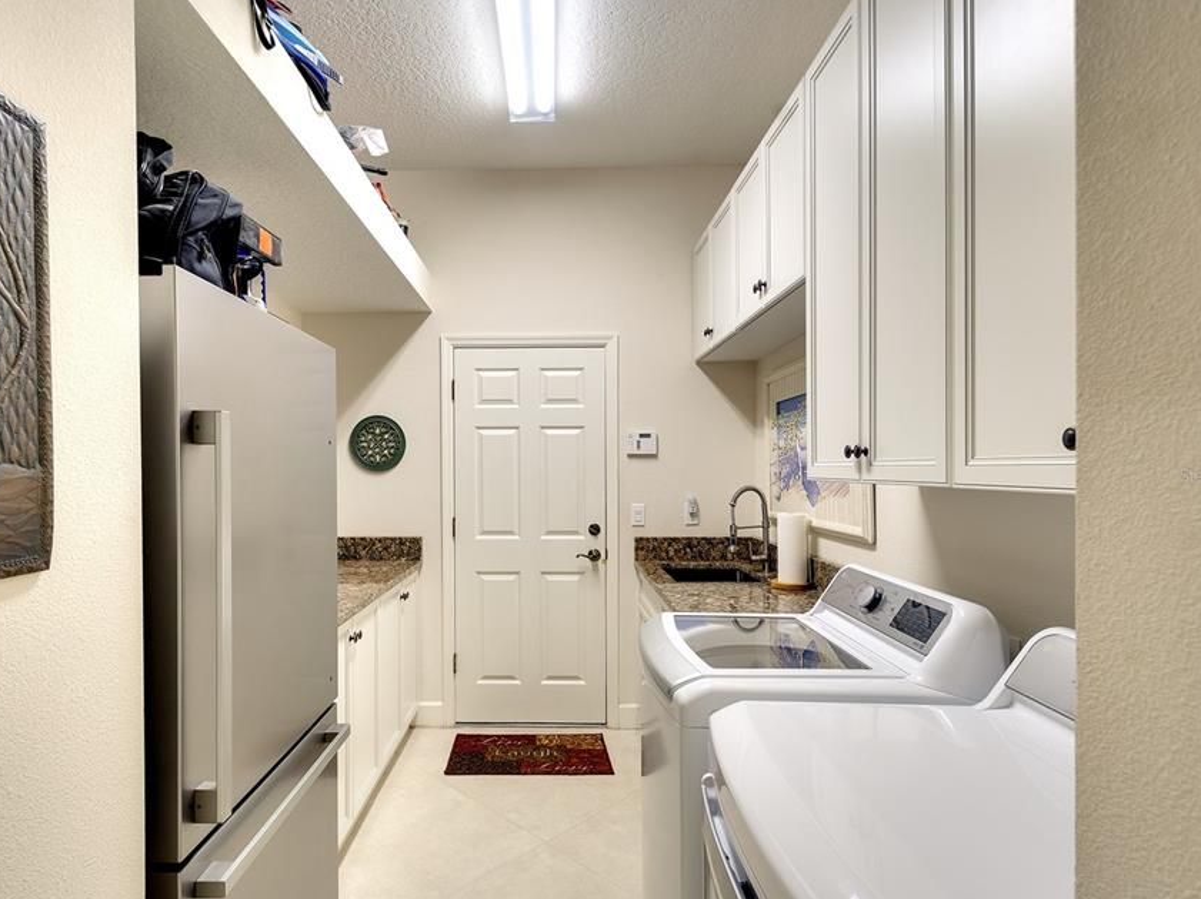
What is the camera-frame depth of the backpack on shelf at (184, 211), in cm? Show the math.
Opposite edges: (144, 131), (144, 273)
Physical span parallel to the image plane ≈ 25.2 cm
Span in the image = 273 − 131 = 142 px
Focal length ≈ 680 px
Distance = focal length × physical span / span in the image = 680 × 25.2 / 142 = 120.7 cm
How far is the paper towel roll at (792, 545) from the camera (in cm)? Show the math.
Opposite edges: (792, 512), (792, 587)
Physical span parallel to the image plane ≈ 29.2 cm
Span in the image = 587 − 512 = 75 px
Distance = focal length × physical span / span in the image = 680 × 29.2 / 75 = 264.7 cm
